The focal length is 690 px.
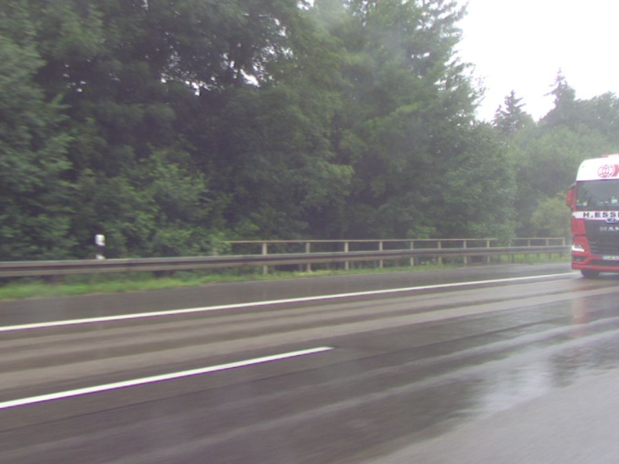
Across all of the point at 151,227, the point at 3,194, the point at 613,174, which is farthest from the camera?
the point at 613,174

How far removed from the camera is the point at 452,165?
34.7m

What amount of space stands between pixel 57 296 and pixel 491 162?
25090mm

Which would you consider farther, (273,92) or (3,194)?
(273,92)

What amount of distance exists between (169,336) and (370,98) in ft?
95.4

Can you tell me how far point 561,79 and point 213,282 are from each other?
248 feet

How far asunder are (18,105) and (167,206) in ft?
20.0

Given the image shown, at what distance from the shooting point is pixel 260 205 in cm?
3210

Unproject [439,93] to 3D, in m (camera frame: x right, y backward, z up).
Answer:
(6.00, -34.63, 6.35)

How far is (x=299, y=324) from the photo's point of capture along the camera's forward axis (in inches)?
420

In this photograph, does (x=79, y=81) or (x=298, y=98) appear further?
(x=298, y=98)

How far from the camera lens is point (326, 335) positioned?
9.54 metres

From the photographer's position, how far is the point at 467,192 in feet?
111

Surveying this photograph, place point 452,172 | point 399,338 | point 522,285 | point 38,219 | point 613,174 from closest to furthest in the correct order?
point 399,338
point 38,219
point 522,285
point 613,174
point 452,172

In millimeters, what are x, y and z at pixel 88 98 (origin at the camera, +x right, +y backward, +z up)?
(-6904, -20866, 4035)

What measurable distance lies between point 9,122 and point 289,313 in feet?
34.6

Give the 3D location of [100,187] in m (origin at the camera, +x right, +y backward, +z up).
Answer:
(-6.47, -20.75, 1.33)

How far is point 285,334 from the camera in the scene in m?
9.43

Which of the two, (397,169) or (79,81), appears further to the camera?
(397,169)

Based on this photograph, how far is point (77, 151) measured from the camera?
19834 mm

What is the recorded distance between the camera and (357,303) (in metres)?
13.8

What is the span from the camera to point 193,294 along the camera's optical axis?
1468 cm

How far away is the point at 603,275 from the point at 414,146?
1357cm
